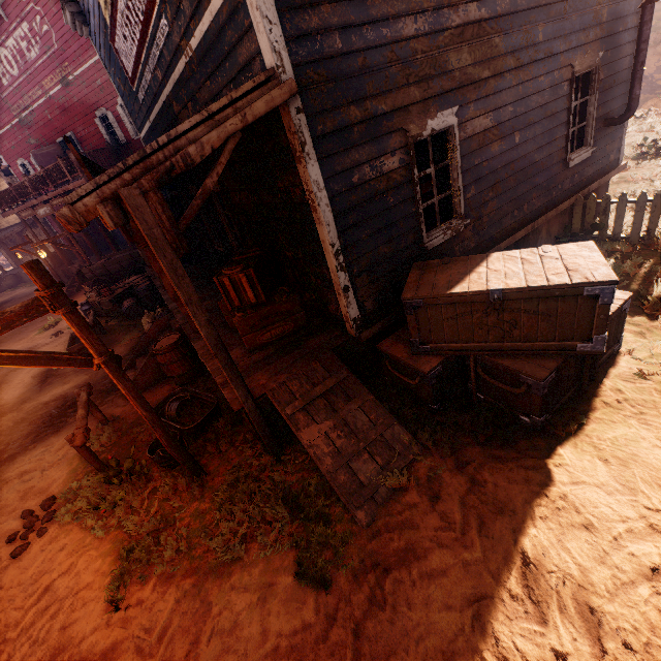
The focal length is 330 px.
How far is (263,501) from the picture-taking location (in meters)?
4.12

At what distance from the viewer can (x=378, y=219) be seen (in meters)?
4.47

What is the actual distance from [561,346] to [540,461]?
4.11ft

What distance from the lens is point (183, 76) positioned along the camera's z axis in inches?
208

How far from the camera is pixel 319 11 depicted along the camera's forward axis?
331 cm

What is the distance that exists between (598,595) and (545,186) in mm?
6508

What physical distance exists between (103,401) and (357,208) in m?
7.11

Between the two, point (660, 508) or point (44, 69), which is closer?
point (660, 508)

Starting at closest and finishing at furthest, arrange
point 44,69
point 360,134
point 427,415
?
point 360,134, point 427,415, point 44,69

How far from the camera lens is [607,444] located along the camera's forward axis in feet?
11.7

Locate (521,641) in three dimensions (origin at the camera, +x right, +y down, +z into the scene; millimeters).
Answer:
(1403, 2293, 2434)

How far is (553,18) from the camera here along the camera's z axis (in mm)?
5109

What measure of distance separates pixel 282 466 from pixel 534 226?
20.7 feet

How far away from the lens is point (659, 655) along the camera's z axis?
7.36ft

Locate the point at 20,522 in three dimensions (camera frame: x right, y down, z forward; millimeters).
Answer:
(-4747, 2930, 5055)

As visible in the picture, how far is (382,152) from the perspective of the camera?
417cm

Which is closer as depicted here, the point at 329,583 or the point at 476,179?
the point at 329,583

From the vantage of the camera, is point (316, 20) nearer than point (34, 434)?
Yes

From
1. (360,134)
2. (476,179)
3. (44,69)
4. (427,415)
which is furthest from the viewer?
(44,69)

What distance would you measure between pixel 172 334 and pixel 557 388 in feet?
22.1

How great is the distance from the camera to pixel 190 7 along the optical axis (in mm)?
4023

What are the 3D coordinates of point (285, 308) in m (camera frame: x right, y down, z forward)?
(-0.71, -0.35, 5.20)

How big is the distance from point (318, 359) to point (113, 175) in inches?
119
